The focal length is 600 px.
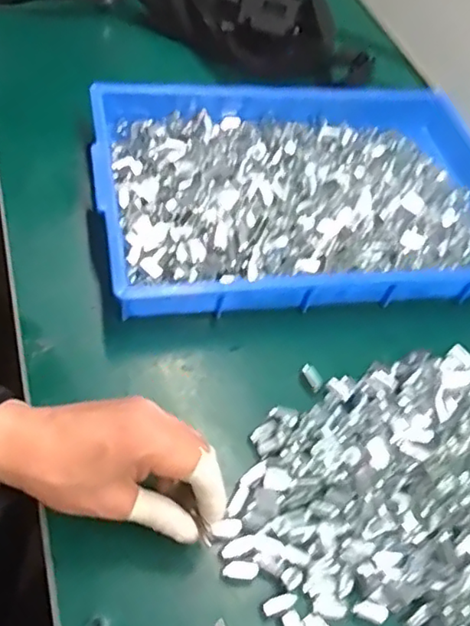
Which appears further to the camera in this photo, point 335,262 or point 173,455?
point 335,262

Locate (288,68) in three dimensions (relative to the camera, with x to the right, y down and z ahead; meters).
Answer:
(0.066, -0.308, 0.774)

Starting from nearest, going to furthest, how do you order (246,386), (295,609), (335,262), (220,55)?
(295,609) < (246,386) < (335,262) < (220,55)

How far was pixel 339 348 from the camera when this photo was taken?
1.770 feet

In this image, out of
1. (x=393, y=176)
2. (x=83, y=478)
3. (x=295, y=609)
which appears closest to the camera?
(x=83, y=478)

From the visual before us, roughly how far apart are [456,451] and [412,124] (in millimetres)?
427

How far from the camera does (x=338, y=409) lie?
0.477m

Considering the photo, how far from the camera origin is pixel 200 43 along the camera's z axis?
0.796m

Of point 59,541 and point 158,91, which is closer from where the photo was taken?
point 59,541

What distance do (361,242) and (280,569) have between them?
1.044 feet

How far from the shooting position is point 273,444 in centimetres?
45.7

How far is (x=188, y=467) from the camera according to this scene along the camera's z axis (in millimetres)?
357

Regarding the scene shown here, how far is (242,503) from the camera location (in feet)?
1.400

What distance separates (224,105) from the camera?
0.682 metres

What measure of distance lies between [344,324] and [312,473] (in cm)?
16.3

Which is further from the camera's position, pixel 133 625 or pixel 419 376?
pixel 419 376

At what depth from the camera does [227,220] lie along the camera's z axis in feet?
1.844

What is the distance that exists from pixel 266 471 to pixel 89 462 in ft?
0.489

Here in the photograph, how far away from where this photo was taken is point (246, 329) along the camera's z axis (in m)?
0.540

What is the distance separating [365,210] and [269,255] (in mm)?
123

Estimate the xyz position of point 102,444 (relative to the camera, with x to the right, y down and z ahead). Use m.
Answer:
(-0.077, 0.077, 0.346)

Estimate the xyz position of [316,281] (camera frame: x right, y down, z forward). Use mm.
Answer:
(70, -27, 528)

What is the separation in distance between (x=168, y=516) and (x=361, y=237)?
34.0 centimetres
